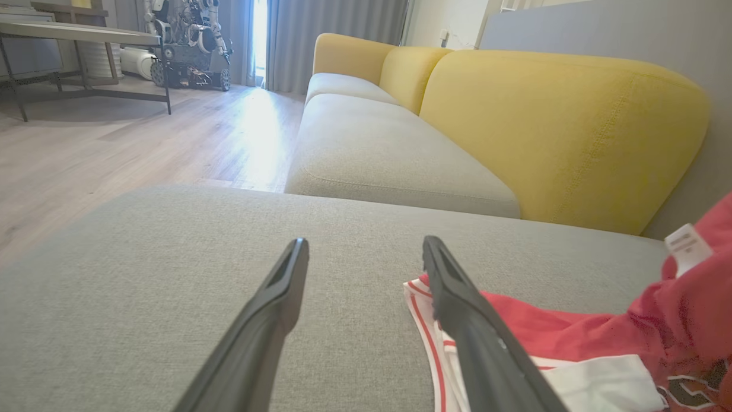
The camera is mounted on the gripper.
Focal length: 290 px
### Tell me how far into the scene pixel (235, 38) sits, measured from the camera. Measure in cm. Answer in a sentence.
Looking through the camera, pixel (235, 38) is about 316.9 cm away.

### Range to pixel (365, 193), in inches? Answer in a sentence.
The z-distance from the camera to pixel (365, 193) is 24.2 in.

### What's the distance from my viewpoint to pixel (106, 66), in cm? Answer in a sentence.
The estimated depth of pixel (106, 66) from the camera is 234.1 cm.

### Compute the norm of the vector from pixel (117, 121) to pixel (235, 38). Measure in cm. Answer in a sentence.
The Euclidean distance from pixel (117, 121) to pixel (235, 38) measures 205.2 cm.

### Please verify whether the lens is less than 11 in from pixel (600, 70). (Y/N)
N

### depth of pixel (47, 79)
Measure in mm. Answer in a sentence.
Pixel (47, 79) sits 1951 mm from the camera.

